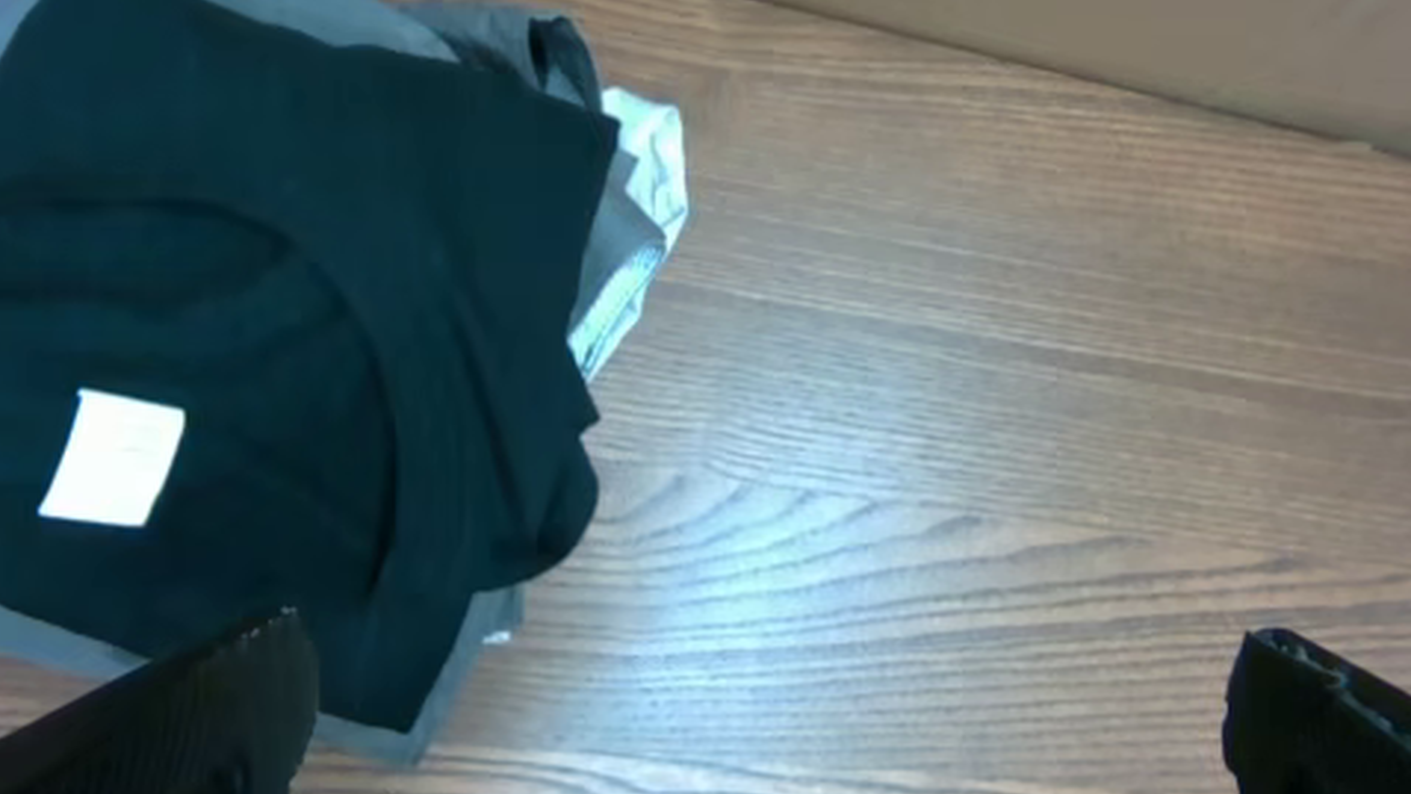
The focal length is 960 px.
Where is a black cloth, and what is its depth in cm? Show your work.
Position in the image: (237, 222)
Edge pixels: (134, 651), (314, 43)
Size in pixels = √((314 - 134)² + (651 - 43)²) = 634 px
Physical size ≈ 19.7 cm
Depth = focal length × physical size / size in pixels = 960 × 19.7 / 634 = 29.8 cm
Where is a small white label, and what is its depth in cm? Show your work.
Position in the image: (128, 429)
Edge pixels: (93, 520), (136, 401)
Size in pixels = √((136 - 93)² + (520 - 401)²) = 127 px
Physical size ≈ 3.5 cm
Depth = focal length × physical size / size in pixels = 960 × 3.5 / 127 = 26.5 cm
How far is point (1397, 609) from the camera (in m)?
0.514
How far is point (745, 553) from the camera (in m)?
0.438
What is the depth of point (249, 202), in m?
0.290
